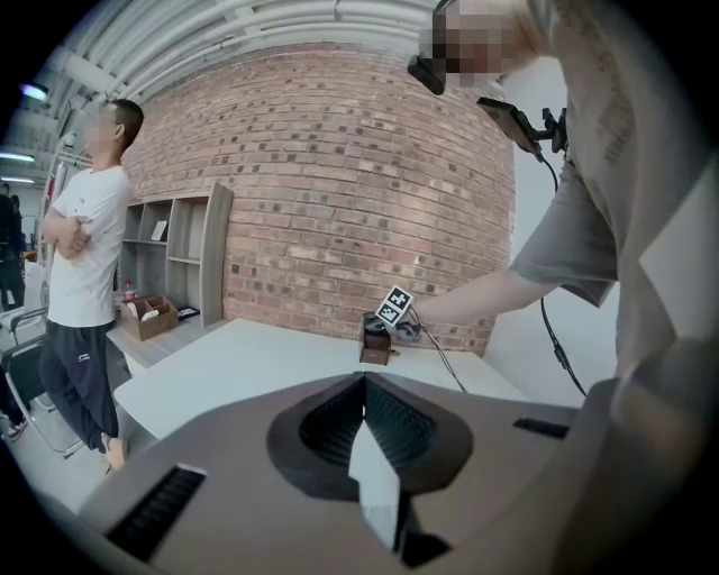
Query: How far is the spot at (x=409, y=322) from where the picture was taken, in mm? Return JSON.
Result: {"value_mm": 491}
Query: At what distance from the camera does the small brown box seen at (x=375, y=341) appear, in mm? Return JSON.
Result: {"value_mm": 596}
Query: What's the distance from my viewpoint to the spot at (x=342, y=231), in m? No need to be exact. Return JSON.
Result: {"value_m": 0.67}
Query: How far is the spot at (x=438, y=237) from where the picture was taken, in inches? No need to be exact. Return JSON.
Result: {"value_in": 27}
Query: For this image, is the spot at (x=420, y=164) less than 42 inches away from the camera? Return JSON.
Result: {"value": true}
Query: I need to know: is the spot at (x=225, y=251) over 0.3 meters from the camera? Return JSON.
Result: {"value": true}
